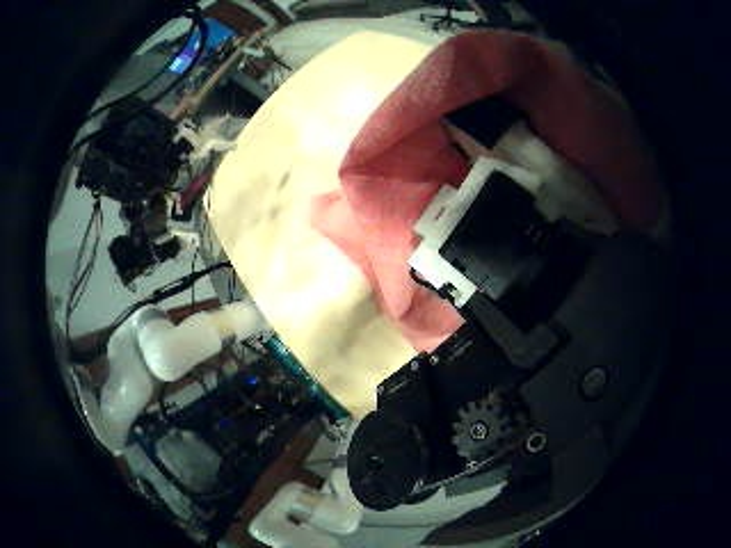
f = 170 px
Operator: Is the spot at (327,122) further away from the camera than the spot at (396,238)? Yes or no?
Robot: yes
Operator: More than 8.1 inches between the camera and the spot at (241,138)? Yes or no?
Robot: yes
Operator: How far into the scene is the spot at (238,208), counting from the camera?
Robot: 14.4 inches
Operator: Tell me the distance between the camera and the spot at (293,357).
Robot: 16.5 inches
